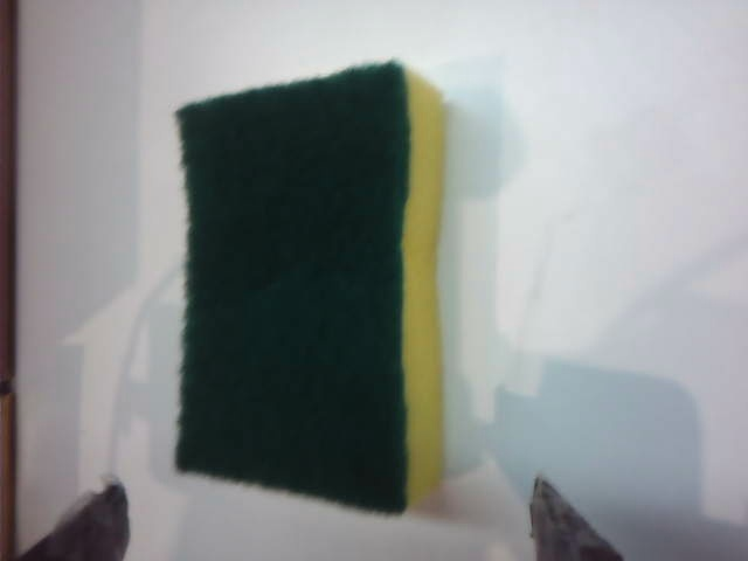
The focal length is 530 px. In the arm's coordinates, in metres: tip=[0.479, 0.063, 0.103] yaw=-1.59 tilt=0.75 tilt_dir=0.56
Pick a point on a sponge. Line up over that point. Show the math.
Sponge: at (312, 341)
Going straight down, the gripper lands at: (416, 440)
Gap right in the picture ≈ -0.027 m
Gap up in the picture ≈ 0.023 m
Picture right, in the arm's axes = (cos(yaw), sin(yaw)) = (cos(-1.59), sin(-1.59)) = (-0.019, -1.000)
Picture up, in the arm's axes = (-sin(yaw), cos(yaw)) = (1.000, -0.019)
Move = gap right × picture right + gap up × picture up = -0.027 × (-0.019, -1.000) + 0.023 × (1.000, -0.019) = (0.024, 0.027) m
New position = tip + move = (0.479, 0.063) + (0.024, 0.027) = (0.503, 0.090) m
Length of the move = √(0.024² + 0.027²) = 0.036 m
Lined up already (within 0.02 m)? 0.036 ≥ 0.02, so no
